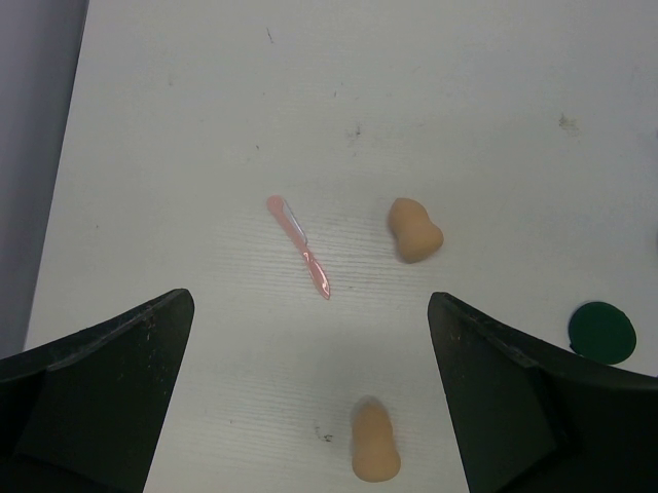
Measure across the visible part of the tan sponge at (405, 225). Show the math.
Actual size ≈ 5.4 cm
Endpoints: (391, 205), (428, 257)
Size in the image = √((428 - 391)² + (257 - 205)²) = 64 px
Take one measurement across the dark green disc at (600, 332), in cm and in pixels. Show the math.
Actual size ≈ 5.5 cm
Endpoints: (569, 321), (635, 344)
Size in the image = √((635 - 569)² + (344 - 321)²) = 70 px
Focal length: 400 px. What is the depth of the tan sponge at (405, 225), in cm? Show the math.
Distance from the camera = focal length × actual size / size in the image = 400 × 5.4 / 64 = 33.8 cm
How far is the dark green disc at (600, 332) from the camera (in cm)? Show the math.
Distance from the camera = focal length × actual size / size in the image = 400 × 5.5 / 70 = 31.4 cm
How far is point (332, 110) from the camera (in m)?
0.38
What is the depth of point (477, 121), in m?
0.37
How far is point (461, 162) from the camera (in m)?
0.36
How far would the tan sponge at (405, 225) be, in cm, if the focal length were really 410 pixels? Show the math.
Distance from the camera = focal length × actual size / size in the image = 410 × 5.4 / 64 = 34.6 cm
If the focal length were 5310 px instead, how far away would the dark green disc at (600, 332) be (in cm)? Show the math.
Distance from the camera = focal length × actual size / size in the image = 5310 × 5.5 / 70 = 417.2 cm
